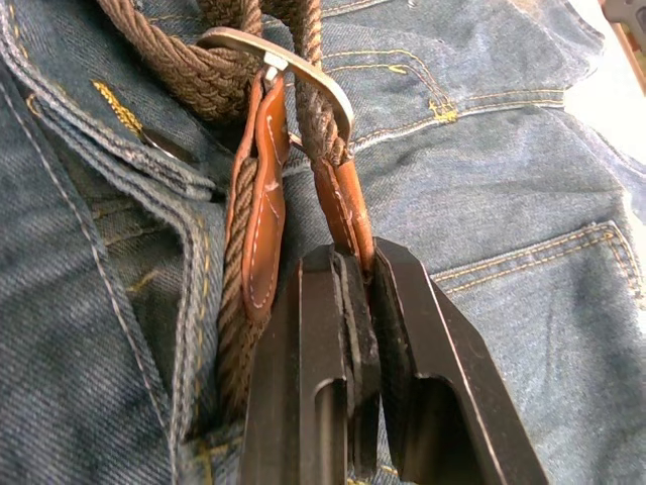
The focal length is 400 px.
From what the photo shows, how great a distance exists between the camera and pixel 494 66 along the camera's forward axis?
0.670 feet

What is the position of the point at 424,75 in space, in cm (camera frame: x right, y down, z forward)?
(4.6, -7.4, 17.7)

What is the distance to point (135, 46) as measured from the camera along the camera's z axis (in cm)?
10.2

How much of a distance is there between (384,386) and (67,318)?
0.224 feet

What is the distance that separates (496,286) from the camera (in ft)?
0.459

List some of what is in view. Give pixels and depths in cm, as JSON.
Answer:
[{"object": "silver buckle", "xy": [288, 67], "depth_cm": 8.1}]

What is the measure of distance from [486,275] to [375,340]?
90mm

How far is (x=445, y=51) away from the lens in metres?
0.192

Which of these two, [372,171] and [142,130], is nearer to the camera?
[142,130]

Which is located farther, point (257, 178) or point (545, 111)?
point (545, 111)

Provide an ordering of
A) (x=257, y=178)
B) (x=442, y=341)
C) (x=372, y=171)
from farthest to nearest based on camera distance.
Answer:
(x=372, y=171)
(x=257, y=178)
(x=442, y=341)

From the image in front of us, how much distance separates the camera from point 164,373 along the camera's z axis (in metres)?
0.085

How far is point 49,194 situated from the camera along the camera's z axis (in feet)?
0.301

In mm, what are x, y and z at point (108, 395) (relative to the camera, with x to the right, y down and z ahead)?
(-45, 33, 82)

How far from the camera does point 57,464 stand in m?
0.075

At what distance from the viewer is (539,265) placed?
15.3cm

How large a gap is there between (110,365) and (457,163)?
0.452 feet
